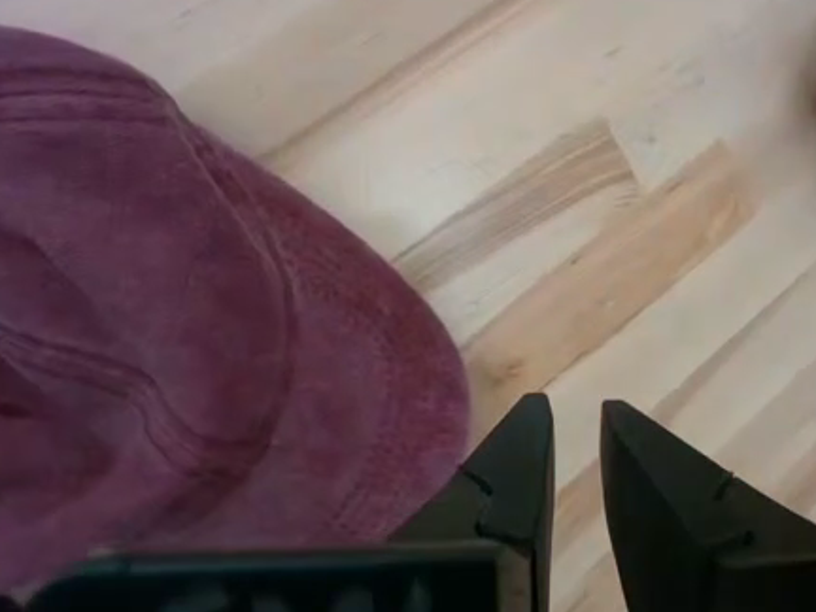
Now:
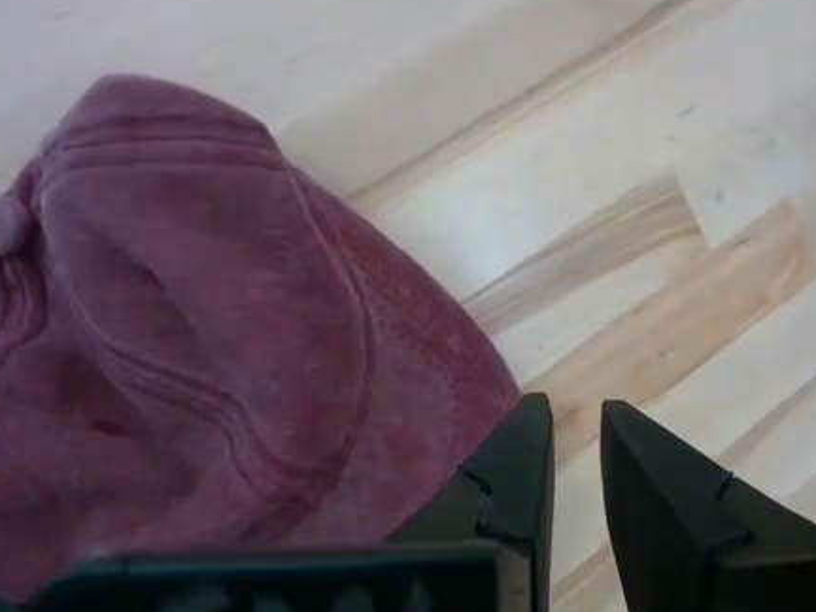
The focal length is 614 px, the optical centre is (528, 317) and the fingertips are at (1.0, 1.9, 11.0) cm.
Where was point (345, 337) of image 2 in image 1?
[260, 301]
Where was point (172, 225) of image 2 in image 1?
[52, 190]
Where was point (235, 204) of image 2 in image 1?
[120, 165]
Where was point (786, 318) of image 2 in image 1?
[724, 260]
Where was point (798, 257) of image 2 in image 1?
[734, 198]
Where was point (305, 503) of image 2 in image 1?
[232, 475]
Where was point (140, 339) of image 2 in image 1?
[31, 314]
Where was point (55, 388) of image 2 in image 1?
out of view
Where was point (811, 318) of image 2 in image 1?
[748, 258]
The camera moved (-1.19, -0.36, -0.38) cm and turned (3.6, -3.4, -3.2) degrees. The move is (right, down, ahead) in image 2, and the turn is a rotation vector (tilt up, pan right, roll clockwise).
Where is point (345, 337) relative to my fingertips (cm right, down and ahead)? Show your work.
Same point in image 1: (260, 301)
Lens distortion: small
With the camera's turn undone = (260, 301) rotated by (-3.6, 3.4, 3.2) degrees = (303, 326)
Parallax in x = 303 − 345 = -42 px
Pixels from centre = 303 − 528 = -225 px
Depth = (focal length × move right − pixels from centre × move ahead) / parallax = (614 × (-1.19) − (-225) × (-0.38)) / (-42) = (-730.66 − 85.5) / (-42) = -816.16 / (-42) = 19.4 cm
Right of the camera = (x − centre x) × depth / focal length = (345 − 528) × 19.4 / 614 = -5.8 cm
Down from the camera = (y − centre y) × depth / focal length = (337 − 317) × 19.4 / 614 = 0.6 cm
Offset = (right, down, depth) − fingertips = (-5.8, 0.6, 19.4) − (1.0, 1.9, 11.0) = (-6.8, -1.3, 8.4) cm
Between the fingers? no
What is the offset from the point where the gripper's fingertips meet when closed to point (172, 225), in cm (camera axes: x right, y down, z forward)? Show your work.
Same point in image 1: (52, 190)
Lens distortion: small
With the camera's turn undone = (52, 190) rotated by (-3.6, 3.4, 3.2) degrees = (119, 210)
Parallax in x = 119 − 172 = -53 px
Pixels from centre = 119 − 528 = -409 px
Depth = (focal length × move right − pixels from centre × move ahead) / parallax = (614 × (-1.19) − (-409) × (-0.38)) / (-53) = (-730.66 − 155.42) / (-53) = -886.08 / (-53) = 16.7 cm
Right of the camera = (x − centre x) × depth / focal length = (172 − 528) × 16.7 / 614 = -9.7 cm
Down from the camera = (y − centre y) × depth / focal length = (225 − 317) × 16.7 / 614 = -2.5 cm
Offset = (right, down, depth) − fingertips = (-9.7, -2.5, 16.7) − (1.0, 1.9, 11.0) = (-10.7, -4.4, 5.7) cm
Between the fingers? no
